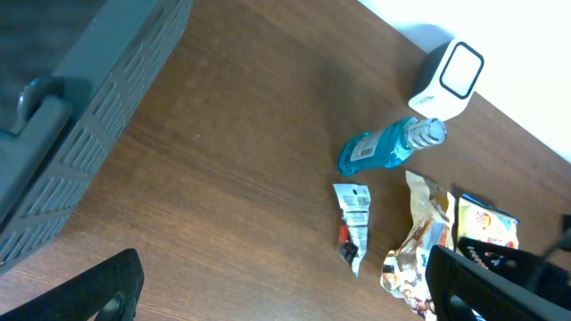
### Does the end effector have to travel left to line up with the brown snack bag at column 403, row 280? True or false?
false

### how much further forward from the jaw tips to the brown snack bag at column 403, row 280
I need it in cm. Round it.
about 25 centimetres

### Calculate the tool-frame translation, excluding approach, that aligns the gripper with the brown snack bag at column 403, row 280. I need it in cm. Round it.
right by 18 centimetres; down by 29 centimetres

